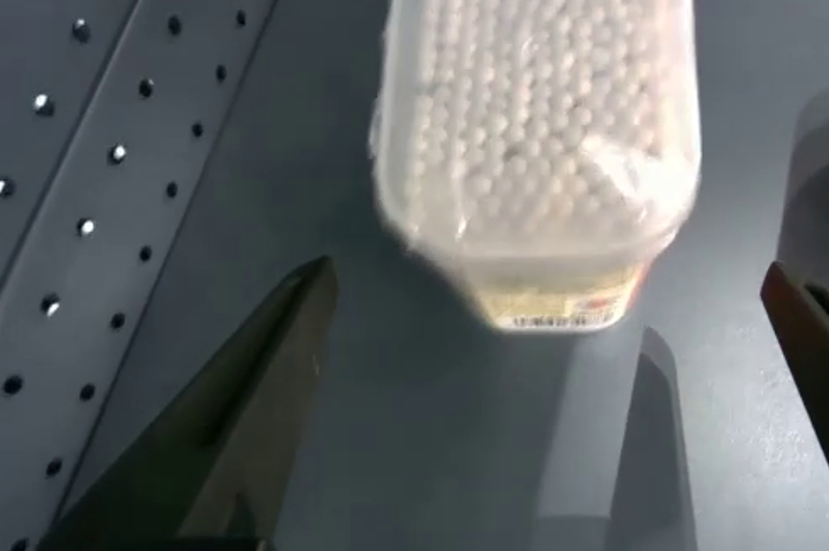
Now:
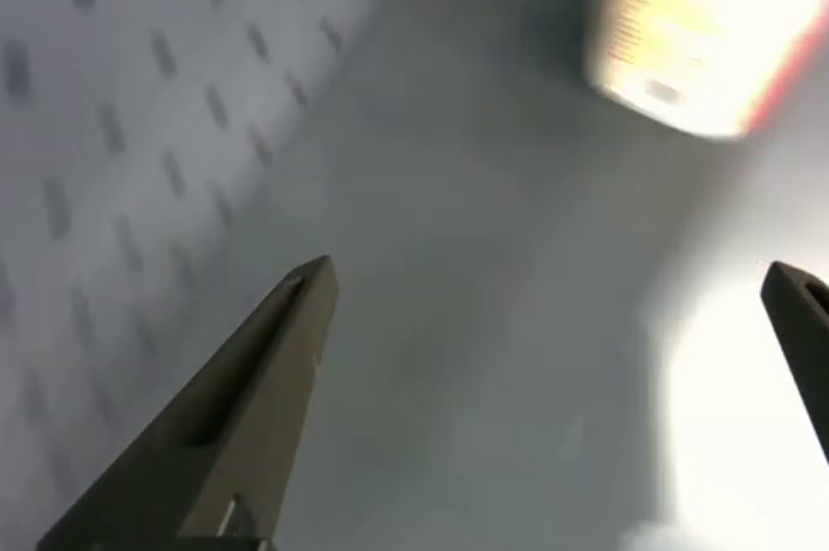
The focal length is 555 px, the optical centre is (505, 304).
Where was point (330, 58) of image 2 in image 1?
[158, 280]
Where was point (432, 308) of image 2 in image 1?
[324, 534]
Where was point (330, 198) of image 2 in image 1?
hidden
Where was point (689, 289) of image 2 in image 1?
[594, 451]
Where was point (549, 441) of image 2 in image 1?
out of view
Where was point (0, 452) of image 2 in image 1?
out of view
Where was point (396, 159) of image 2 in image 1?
hidden
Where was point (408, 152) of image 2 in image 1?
hidden
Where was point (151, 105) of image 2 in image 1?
out of view
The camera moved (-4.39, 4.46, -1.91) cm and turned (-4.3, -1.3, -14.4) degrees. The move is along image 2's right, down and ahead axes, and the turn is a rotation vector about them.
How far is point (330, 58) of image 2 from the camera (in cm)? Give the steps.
Same point in image 1: (158, 280)
Lens distortion: small
Without the rotation = (158, 280) rotated by (4.3, 1.3, 14.4) degrees = (193, 155)
Shift in x = 193 − 330 = -137 px
Pixels from centre = 193 − 505 = -312 px
Depth = (focal length × move right − pixels from centre × move ahead) ÷ shift = (555 × (-4.39) − (-312) × (-1.91)) ÷ (-137) = (-2436.45 − 595.92) ÷ (-137) = -3032.37 ÷ (-137) = 22.1 cm
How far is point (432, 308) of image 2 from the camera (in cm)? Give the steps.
Same point in image 1: (324, 534)
Lens distortion: small
Without the rotation = (324, 534) rotated by (4.3, 1.3, 14.4) degrees = (297, 437)
Shift in x = 297 − 432 = -135 px
Pixels from centre = 297 − 505 = -208 px
Depth = (focal length × move right − pixels from centre × move ahead) ÷ shift = (555 × (-4.39) − (-208) × (-1.91)) ÷ (-135) = (-2436.45 − 397.28) ÷ (-135) = -2833.73 ÷ (-135) = 21.0 cm
